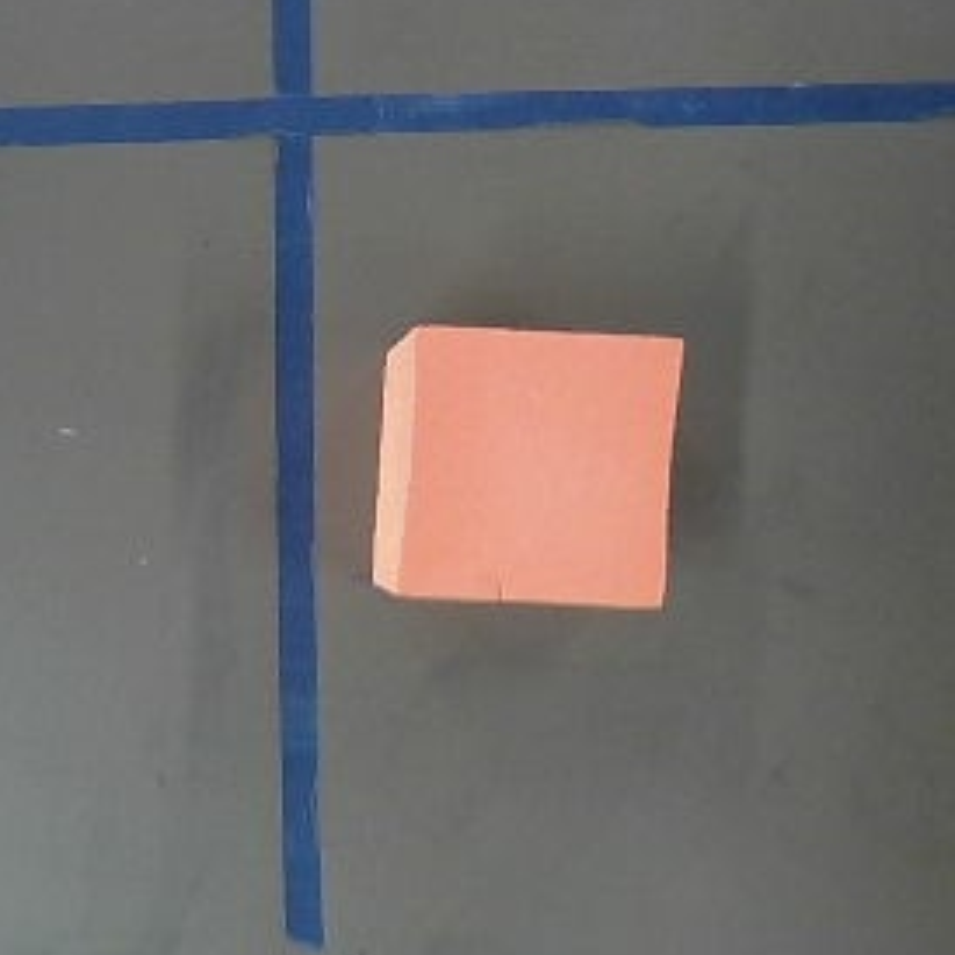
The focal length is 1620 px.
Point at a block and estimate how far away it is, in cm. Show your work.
Pixel: (528, 437)
Edge pixels: (521, 599), (533, 331)
Size in pixels = √((533 - 521)² + (599 - 331)²) = 268 px
Actual size ≈ 5.9 cm
Depth = focal length · actual size / size in pixels = 1620 · 5.9 / 268 = 35.7 cm
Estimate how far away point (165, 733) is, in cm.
42.3
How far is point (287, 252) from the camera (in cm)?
41.5
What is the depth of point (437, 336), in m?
0.358
